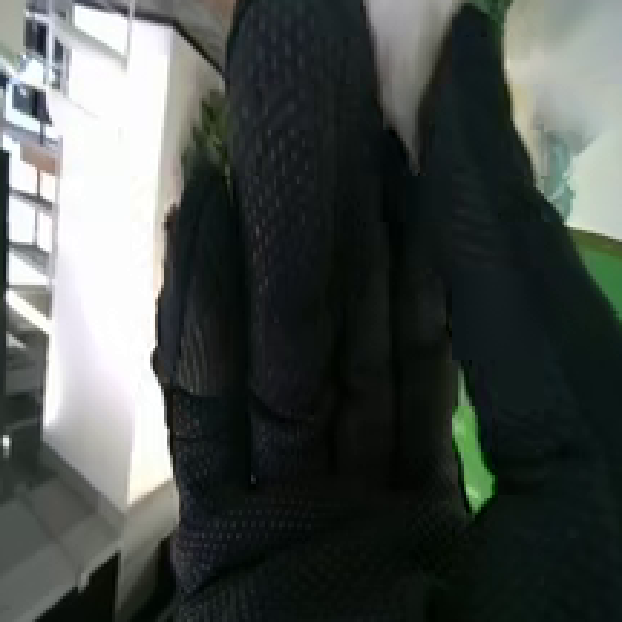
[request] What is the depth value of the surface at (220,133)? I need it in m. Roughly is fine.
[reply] 2.8
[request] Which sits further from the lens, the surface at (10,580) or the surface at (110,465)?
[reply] surface at (110,465)
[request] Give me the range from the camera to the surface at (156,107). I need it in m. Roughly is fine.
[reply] 2.7
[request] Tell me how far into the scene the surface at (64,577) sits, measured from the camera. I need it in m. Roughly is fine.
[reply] 2.5
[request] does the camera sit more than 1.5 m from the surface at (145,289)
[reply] yes
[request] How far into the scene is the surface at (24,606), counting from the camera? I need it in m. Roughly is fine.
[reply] 2.3
